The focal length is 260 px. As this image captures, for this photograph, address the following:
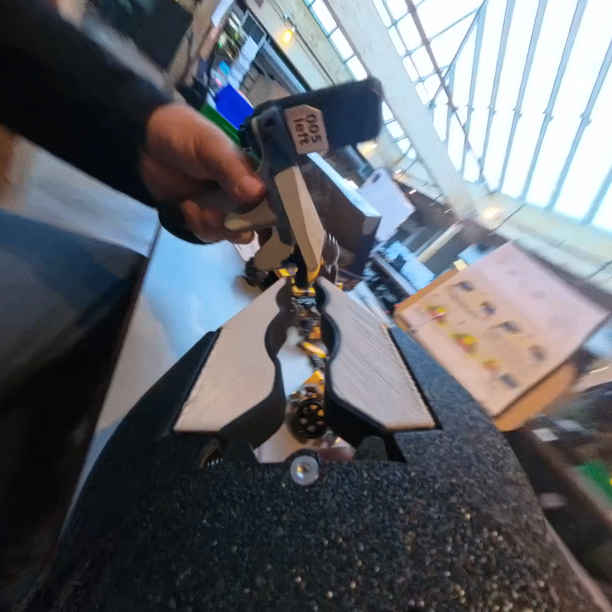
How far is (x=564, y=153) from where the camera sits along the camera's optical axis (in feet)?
15.944

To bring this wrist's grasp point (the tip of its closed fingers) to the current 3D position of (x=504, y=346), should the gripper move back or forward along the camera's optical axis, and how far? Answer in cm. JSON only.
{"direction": "forward", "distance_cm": 42.8}

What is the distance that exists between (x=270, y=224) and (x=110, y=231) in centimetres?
147.3

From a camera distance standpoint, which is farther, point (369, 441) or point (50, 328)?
point (50, 328)

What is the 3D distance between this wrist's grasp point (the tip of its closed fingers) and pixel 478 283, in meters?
0.659

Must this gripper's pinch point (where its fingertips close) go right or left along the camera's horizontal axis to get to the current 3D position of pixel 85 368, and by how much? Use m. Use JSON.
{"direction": "left", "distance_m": 0.140}

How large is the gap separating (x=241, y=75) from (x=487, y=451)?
15.915 ft

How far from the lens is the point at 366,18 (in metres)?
4.061

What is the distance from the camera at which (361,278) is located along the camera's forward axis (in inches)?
27.71

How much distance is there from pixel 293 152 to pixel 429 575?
175 millimetres

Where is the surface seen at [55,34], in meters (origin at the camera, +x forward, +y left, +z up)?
(0.171, 0.167, 0.181)

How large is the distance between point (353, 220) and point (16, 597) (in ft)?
1.962

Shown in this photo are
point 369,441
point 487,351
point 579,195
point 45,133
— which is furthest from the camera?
point 579,195

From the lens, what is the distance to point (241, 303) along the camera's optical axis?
0.317 m

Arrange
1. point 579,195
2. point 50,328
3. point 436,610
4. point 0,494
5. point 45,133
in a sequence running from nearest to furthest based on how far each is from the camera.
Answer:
point 436,610, point 0,494, point 45,133, point 50,328, point 579,195

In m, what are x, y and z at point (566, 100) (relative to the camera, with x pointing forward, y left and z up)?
(4.451, -4.523, 3.567)

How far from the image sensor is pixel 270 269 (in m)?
0.202

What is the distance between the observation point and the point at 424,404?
0.228 ft

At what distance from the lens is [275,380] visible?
7.6cm

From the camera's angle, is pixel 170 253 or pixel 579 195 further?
pixel 579 195

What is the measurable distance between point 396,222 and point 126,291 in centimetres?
387.0

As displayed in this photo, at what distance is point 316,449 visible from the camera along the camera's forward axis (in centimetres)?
22.1

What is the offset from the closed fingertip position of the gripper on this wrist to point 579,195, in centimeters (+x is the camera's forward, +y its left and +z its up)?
(483.0, -531.1, 212.3)

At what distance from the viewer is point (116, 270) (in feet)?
1.036

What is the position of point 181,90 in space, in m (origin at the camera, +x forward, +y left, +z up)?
(3.652, 1.766, 3.072)

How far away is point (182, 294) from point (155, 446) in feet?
0.714

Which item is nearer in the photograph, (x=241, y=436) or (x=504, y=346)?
(x=241, y=436)
